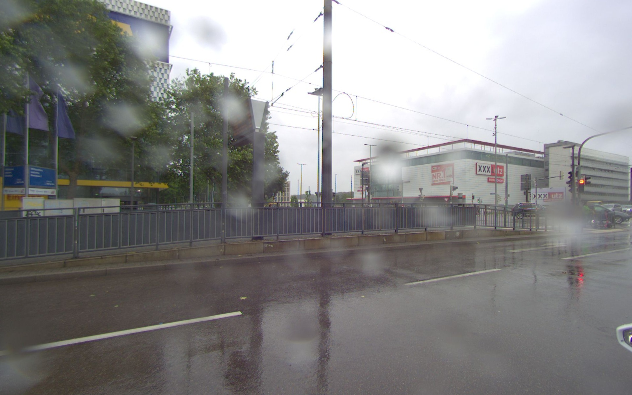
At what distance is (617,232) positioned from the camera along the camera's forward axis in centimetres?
1563

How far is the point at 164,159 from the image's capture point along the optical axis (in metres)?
34.7

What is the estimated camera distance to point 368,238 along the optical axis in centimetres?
995

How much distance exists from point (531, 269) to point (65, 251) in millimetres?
17755

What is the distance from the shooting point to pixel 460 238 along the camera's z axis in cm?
1160

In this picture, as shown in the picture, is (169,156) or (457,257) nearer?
(457,257)

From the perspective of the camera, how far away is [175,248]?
7.11 metres

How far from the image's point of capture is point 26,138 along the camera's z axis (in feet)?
98.9

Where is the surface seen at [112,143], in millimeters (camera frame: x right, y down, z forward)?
(-19301, -5092, 30420)

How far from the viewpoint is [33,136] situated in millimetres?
31582

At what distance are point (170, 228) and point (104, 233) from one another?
1.23 metres

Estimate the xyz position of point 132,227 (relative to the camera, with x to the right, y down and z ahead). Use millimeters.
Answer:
(-3893, 562, 6802)

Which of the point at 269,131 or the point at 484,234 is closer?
the point at 484,234

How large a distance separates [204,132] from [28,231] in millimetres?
33675

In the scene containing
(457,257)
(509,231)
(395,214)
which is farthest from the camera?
(509,231)

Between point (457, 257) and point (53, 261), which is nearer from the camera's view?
point (53, 261)

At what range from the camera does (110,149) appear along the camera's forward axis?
3029 cm

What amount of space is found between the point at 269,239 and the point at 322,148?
126 inches

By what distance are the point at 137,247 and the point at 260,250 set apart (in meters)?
2.72

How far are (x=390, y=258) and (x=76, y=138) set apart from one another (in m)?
34.2

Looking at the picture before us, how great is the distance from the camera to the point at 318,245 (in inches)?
353

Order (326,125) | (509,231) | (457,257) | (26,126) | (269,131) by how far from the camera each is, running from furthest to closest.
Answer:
(269,131) > (26,126) > (509,231) > (457,257) > (326,125)

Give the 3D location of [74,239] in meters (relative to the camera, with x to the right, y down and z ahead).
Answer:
(-4.73, 0.74, 6.27)
